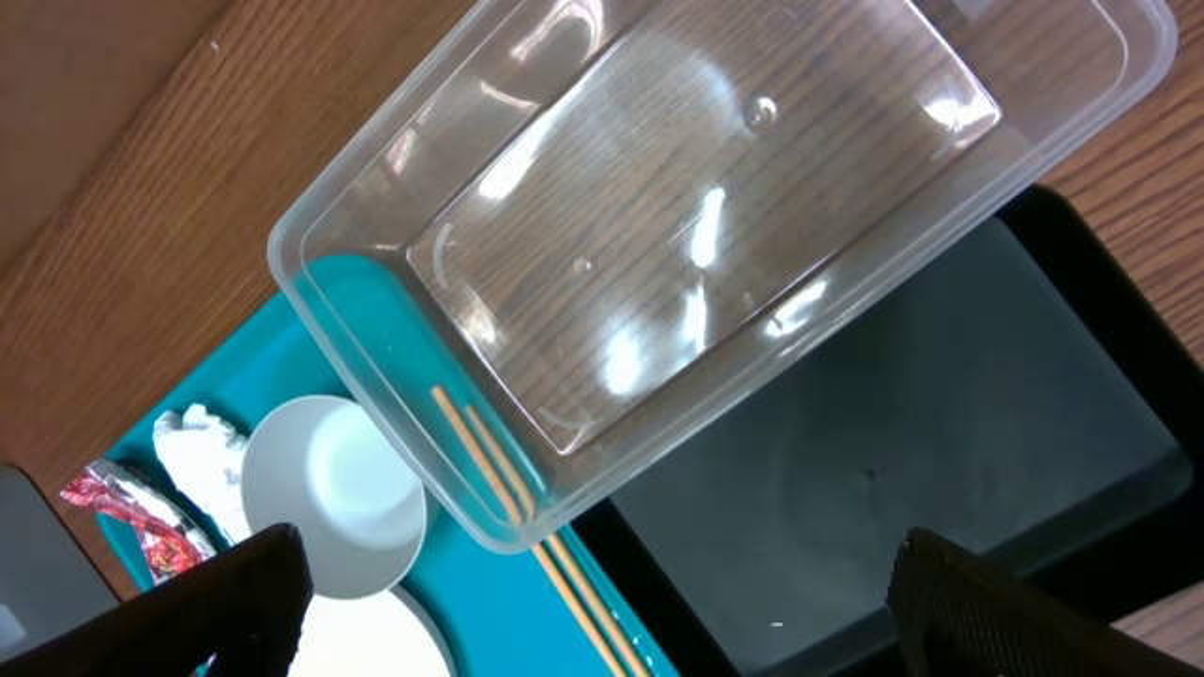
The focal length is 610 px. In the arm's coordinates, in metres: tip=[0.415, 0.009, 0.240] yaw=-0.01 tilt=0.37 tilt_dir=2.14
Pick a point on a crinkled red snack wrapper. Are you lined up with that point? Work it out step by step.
Crinkled red snack wrapper: pixel (106, 489)
Going straight down, the gripper lands at: (693, 348)
Error right in the image: about -0.373 m
Error up in the image: about -0.103 m
Image right, in the arm's axes = (cos(yaw), sin(yaw)) = (cos(-0.01), sin(-0.01)) = (1.000, -0.010)
Image up, in the arm's axes = (-sin(yaw), cos(yaw)) = (0.010, 1.000)
Move = error right * image right + error up * image up = -0.373 * (1.000, -0.010) + (-0.103) * (0.010, 1.000) = (-0.374, -0.099) m
New position = tip + move = (0.415, 0.009) + (-0.374, -0.099) = (0.041, -0.090) m
Distance to move = sqrt((-0.374)^2 + (-0.099)^2) = 0.387 m
Lined up (within 0.02 m)? 0.387 >= 0.02, so no
